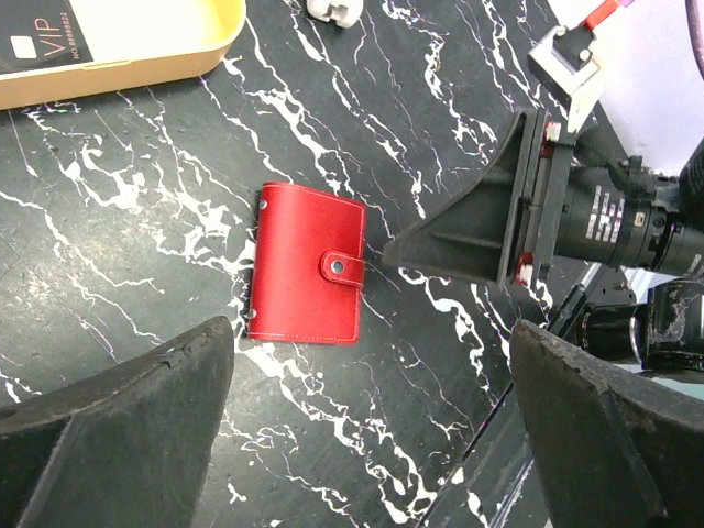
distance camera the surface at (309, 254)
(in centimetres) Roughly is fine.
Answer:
I'd say 33 cm.
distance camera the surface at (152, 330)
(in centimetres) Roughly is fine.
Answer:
I'd say 29 cm.
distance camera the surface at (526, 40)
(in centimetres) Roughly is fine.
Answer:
I'd say 52 cm.
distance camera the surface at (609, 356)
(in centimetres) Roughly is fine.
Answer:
I'd say 46 cm.
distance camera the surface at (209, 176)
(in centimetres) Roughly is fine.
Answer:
I'd say 32 cm.
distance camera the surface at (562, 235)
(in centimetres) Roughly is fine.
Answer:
I'd say 27 cm.
